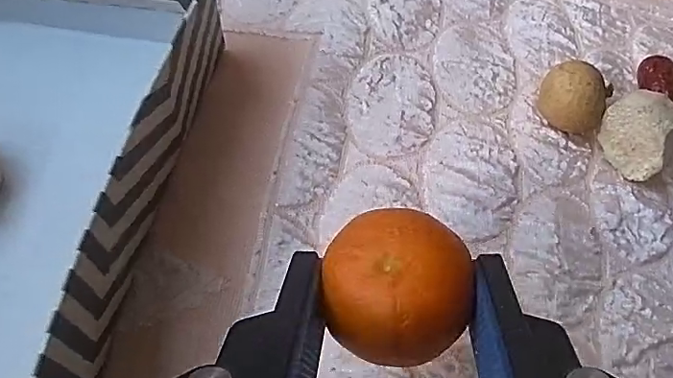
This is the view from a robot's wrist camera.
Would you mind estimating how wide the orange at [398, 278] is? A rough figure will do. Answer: The estimated width of the orange at [398, 278] is 3 cm.
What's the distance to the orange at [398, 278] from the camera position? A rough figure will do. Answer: By my estimate, the orange at [398, 278] is 10 cm from the camera.
